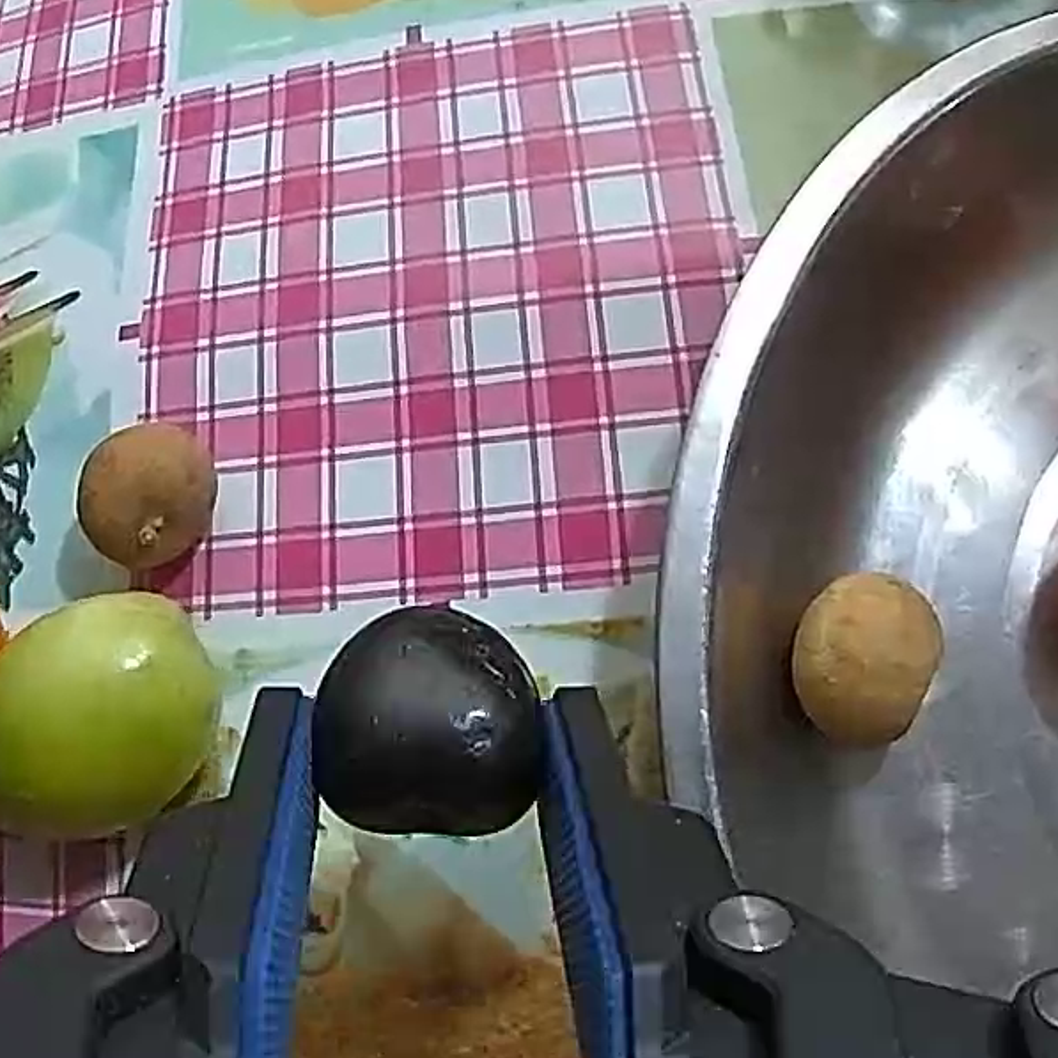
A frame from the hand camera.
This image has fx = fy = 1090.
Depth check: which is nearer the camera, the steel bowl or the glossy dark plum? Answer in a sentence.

The nearer one is the glossy dark plum.

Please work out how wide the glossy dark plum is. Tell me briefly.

About 2.5 cm, judging by the image.

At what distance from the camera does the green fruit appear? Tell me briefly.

Roughly 16.3 cm.

